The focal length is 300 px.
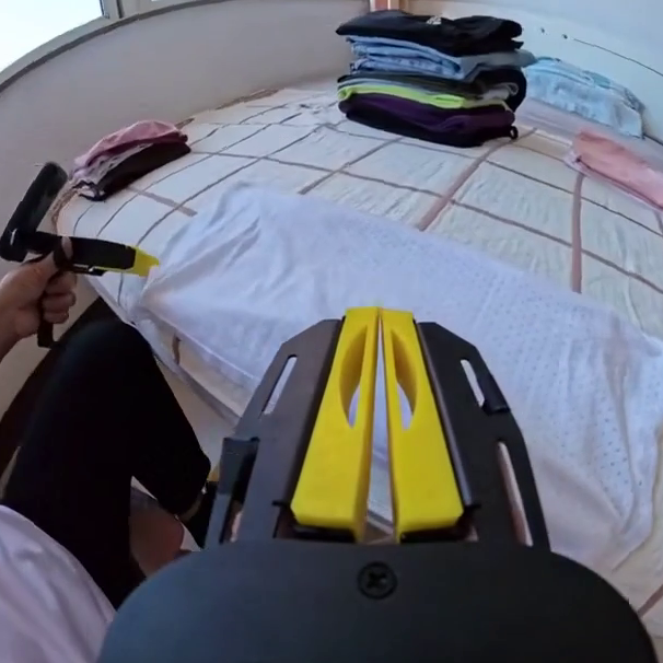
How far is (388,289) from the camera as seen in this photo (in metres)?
0.244

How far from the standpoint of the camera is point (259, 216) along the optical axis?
0.337 metres

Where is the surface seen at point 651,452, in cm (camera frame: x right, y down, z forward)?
(22.3, 8.4, 12.6)

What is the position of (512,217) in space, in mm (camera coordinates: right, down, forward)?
(207, -139, 305)

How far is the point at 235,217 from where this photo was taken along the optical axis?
0.350 metres

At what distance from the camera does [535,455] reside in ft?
0.484

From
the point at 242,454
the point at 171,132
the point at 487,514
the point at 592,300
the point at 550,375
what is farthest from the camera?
the point at 171,132

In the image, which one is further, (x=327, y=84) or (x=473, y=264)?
(x=327, y=84)

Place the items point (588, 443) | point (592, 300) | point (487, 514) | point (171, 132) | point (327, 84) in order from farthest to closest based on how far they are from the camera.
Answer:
point (327, 84), point (171, 132), point (592, 300), point (588, 443), point (487, 514)

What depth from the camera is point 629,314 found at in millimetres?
198

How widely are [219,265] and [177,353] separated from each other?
10.4cm

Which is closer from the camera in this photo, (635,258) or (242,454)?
(242,454)

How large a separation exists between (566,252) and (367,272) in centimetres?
22.0

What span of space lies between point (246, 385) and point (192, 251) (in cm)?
18.0

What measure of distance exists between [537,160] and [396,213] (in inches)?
14.69

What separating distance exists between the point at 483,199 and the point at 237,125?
0.672 m

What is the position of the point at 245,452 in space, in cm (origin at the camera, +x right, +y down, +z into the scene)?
(-2.2, 3.0, 7.3)

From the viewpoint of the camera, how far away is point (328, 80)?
1.065 meters

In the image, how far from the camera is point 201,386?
294 millimetres

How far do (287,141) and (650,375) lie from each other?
0.645 m

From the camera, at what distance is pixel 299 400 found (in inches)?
3.27

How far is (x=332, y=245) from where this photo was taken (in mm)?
284

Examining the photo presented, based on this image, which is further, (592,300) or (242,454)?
(592,300)
